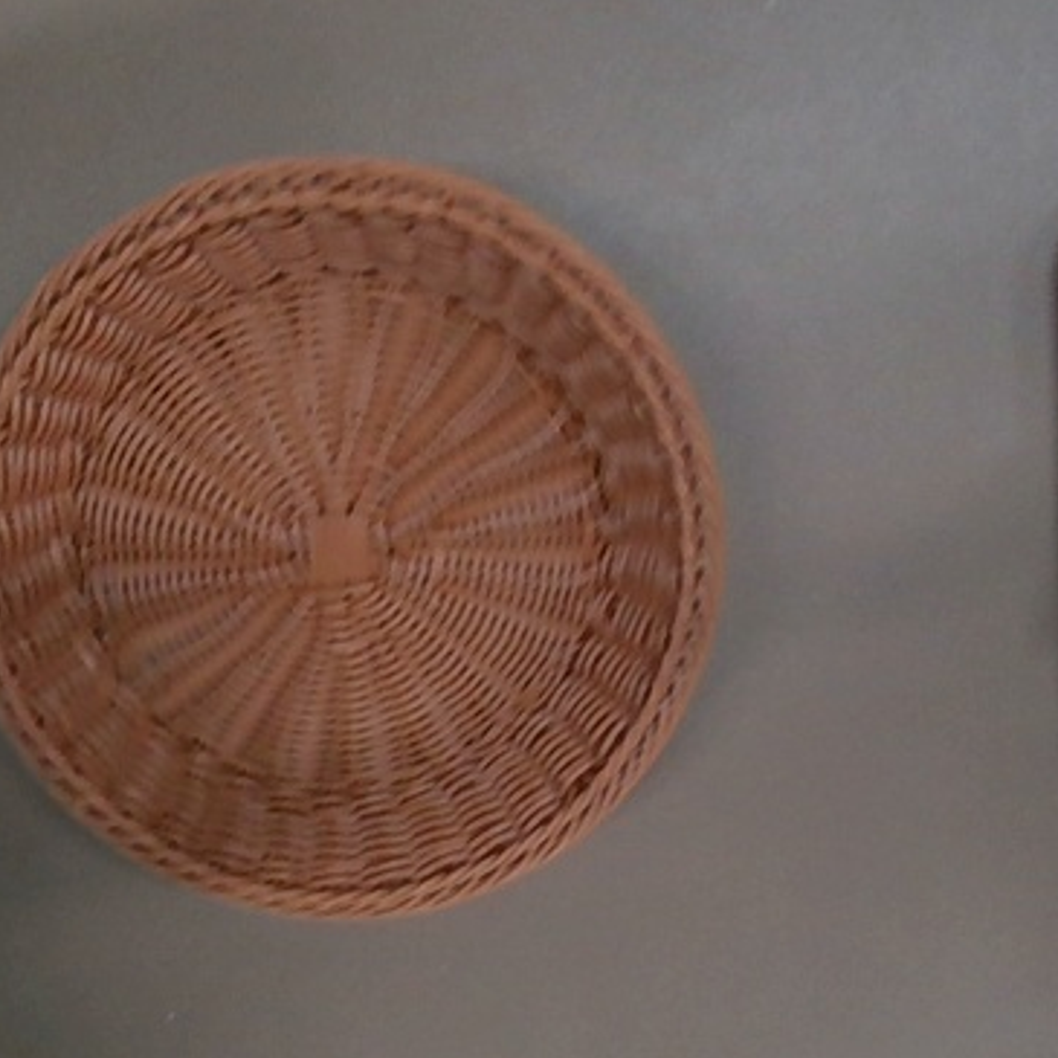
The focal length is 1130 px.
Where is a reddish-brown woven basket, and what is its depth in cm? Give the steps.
Position in the image: (334, 511)
Endpoints: (337, 160), (337, 914)
Apparent span = 914 - 160 = 754 px
Real span ≈ 29.1 cm
Depth = focal length * real span / apparent span = 1130 * 29.1 / 754 = 43.6 cm
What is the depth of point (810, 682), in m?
0.503
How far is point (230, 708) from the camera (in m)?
0.487
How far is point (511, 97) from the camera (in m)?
0.434
